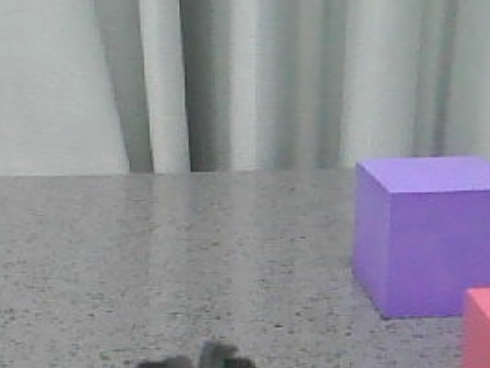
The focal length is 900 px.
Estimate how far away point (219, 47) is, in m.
0.66
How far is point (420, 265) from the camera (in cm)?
40.3
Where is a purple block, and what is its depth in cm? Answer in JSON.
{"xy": [441, 232], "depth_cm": 39.9}
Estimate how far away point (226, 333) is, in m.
0.40
